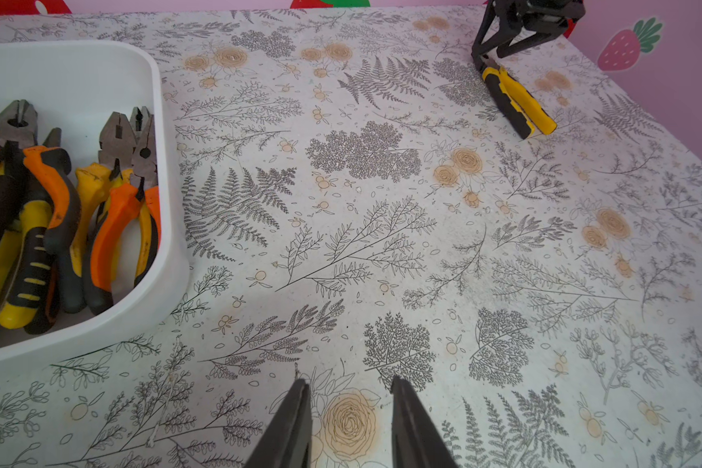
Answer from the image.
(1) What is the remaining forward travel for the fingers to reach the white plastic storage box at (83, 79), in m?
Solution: 0.219 m ahead.
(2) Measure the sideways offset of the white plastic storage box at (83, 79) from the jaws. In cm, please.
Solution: Approximately 25.1 cm to the left.
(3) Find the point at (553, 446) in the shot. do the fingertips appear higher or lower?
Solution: The fingertips are higher in the shot.
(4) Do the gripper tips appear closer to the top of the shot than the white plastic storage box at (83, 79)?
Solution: No.
